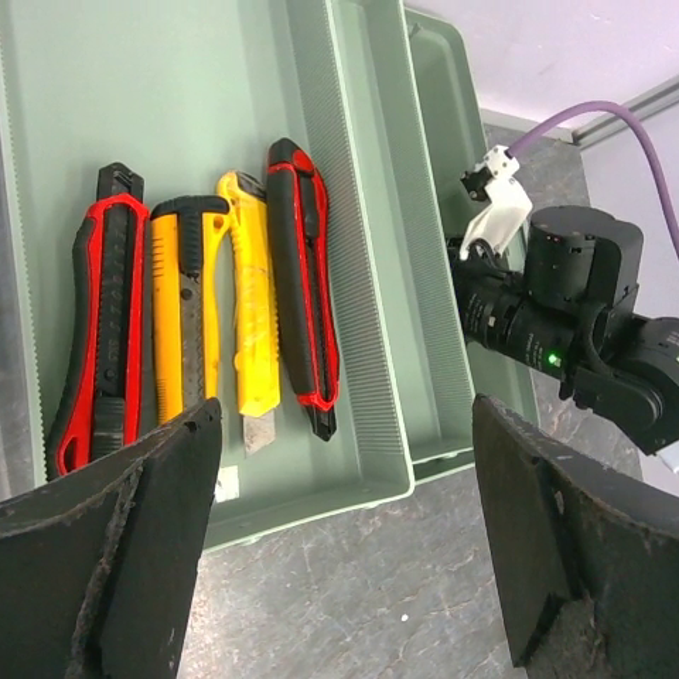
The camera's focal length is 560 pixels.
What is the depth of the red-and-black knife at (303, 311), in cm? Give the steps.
Actual size ≈ 15.3 cm
Edges: (292, 142), (312, 430)
Size in pixels = √((312 - 292)² + (430 - 142)²) = 289 px
Distance = focal length × actual size / size in pixels = 560 × 15.3 / 289 = 29.6 cm
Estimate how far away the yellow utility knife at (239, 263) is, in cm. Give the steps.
Actual size ≈ 12.6 cm
Edges: (238, 173), (242, 415)
Size in pixels = √((242 - 238)² + (415 - 173)²) = 242 px
Distance = focal length × actual size / size in pixels = 560 × 12.6 / 242 = 29.2 cm
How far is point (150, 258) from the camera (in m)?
0.256
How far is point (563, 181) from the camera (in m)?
0.817
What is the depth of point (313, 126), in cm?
32.4
